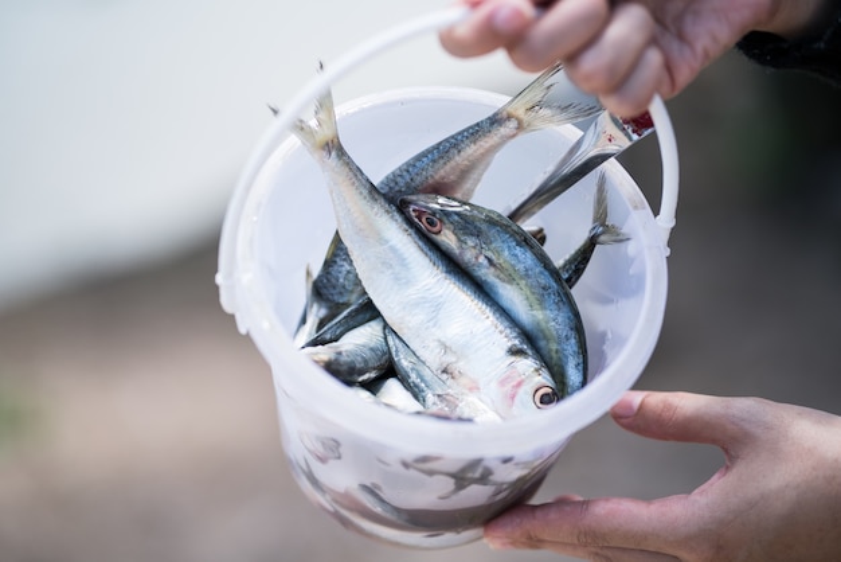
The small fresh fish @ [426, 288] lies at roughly 52 centimetres from the camera.
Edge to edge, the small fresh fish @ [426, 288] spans 4 centimetres.
